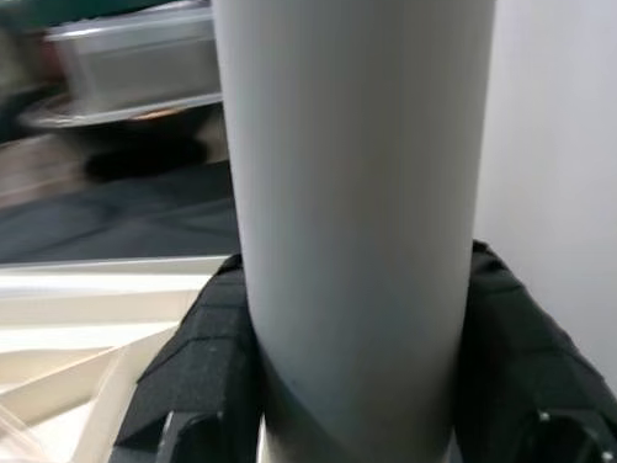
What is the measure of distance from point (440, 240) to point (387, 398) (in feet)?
0.076

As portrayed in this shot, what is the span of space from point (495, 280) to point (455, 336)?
13 millimetres

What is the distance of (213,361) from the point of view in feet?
0.208

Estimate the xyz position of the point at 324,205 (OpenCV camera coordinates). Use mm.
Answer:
(2, -3, 57)

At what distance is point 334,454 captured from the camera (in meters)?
0.073

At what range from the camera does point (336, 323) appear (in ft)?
0.206

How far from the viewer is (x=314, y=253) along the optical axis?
6.0 centimetres

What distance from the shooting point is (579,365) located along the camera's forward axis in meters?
0.065

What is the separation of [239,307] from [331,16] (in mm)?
42

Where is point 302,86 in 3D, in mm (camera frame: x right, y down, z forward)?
(-1, -16, 54)

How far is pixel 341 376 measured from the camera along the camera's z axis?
66 millimetres

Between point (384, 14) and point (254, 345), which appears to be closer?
point (384, 14)

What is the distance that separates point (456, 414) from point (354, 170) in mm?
45

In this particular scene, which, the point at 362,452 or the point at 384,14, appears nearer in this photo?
the point at 384,14

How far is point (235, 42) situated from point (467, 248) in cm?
3.9

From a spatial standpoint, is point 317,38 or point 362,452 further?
point 362,452

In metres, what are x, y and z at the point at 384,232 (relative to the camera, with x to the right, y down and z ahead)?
(0.009, 0.000, 0.058)

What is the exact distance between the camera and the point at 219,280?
0.258ft

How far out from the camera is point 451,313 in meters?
0.067

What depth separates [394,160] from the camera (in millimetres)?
56
